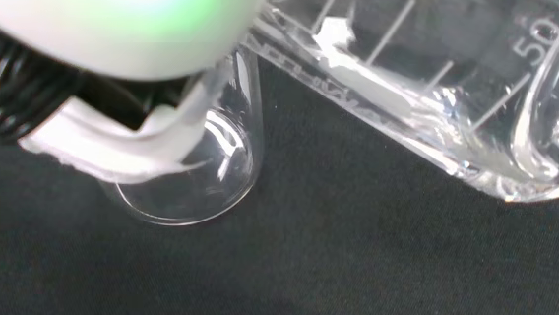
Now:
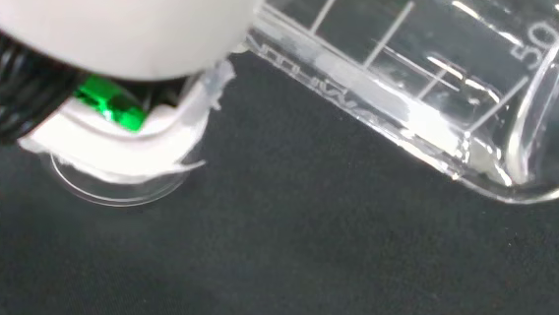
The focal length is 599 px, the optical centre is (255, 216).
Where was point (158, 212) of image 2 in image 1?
[228, 224]
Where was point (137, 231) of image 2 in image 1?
[207, 247]
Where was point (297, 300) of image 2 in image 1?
[393, 299]
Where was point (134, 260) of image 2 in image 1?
[207, 277]
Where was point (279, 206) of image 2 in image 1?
[360, 199]
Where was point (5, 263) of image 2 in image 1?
[79, 296]
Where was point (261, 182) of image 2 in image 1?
[335, 177]
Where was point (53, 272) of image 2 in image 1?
[126, 299]
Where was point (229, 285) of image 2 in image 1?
[313, 292]
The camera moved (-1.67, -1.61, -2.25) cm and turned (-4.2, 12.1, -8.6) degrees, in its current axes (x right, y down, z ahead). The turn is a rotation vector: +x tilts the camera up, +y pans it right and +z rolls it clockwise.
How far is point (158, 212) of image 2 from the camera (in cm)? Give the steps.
Match in image 1: (228, 224)
Lens distortion: small
With the camera's turn undone = (228, 224) rotated by (4.2, -12.1, 8.6) degrees = (101, 166)
Shift in x = 101 - 158 = -57 px
Pixels from centre = 101 - 255 = -154 px
Depth = (focal length × move right - pixels from centre × move ahead) / shift = (599 × (-1.67) - (-154) × (-2.25)) / (-57) = (-1000.33 - 346.5) / (-57) = -1346.83 / (-57) = 23.6 cm
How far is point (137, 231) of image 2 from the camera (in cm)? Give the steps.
Match in image 1: (207, 247)
Lens distortion: small
With the camera's turn undone = (207, 247) rotated by (4.2, -12.1, 8.6) degrees = (75, 186)
Shift in x = 75 - 137 = -62 px
Pixels from centre = 75 - 255 = -180 px
Depth = (focal length × move right - pixels from centre × move ahead) / shift = (599 × (-1.67) - (-180) × (-2.25)) / (-62) = (-1000.33 - 405) / (-62) = -1405.33 / (-62) = 22.7 cm
